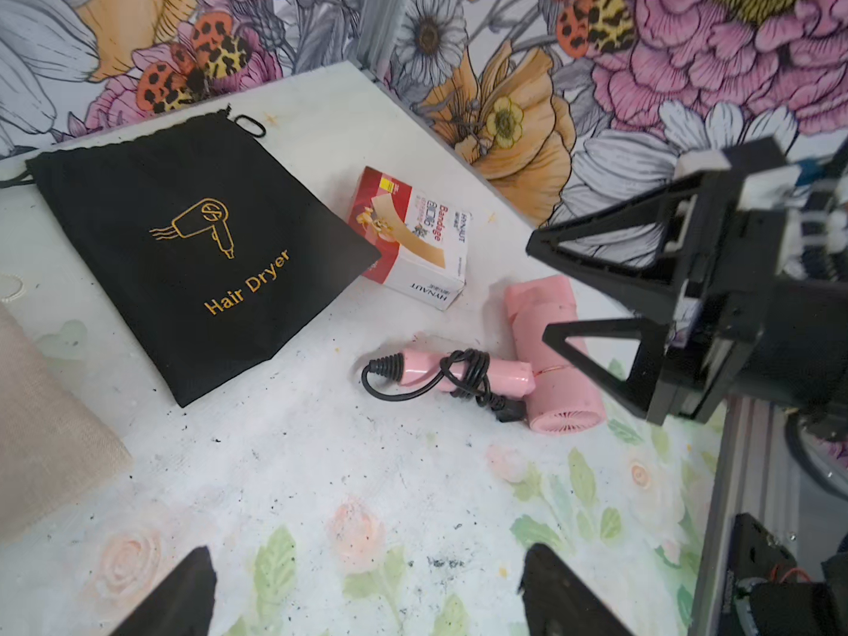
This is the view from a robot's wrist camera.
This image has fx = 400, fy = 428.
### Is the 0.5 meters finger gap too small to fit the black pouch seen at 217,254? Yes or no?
no

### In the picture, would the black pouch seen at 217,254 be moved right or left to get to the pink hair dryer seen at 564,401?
right

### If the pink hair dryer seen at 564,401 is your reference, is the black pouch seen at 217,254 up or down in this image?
up

